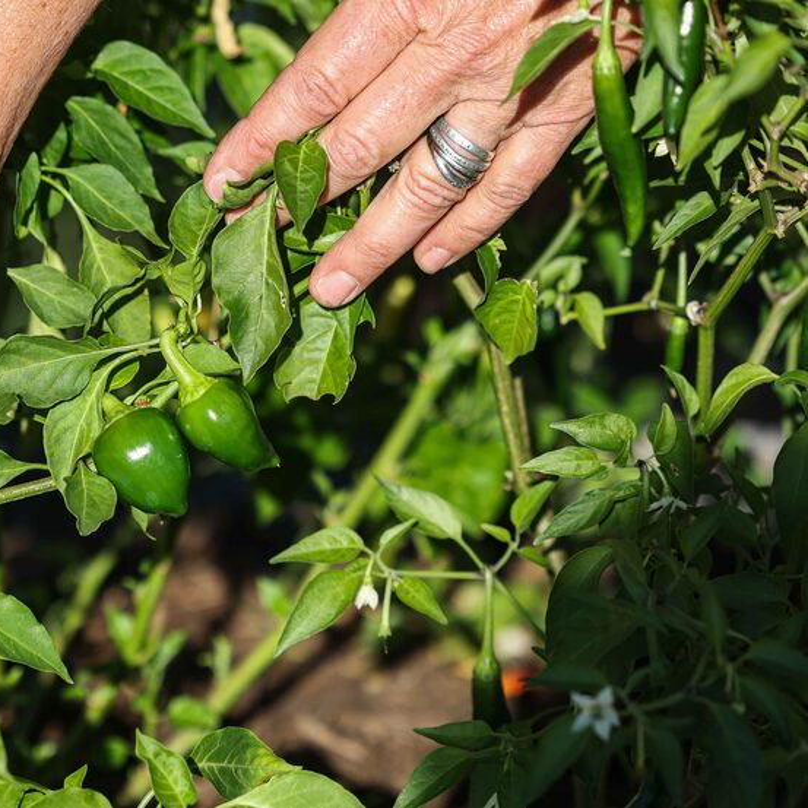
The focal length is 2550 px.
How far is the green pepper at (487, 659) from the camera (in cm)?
76.9
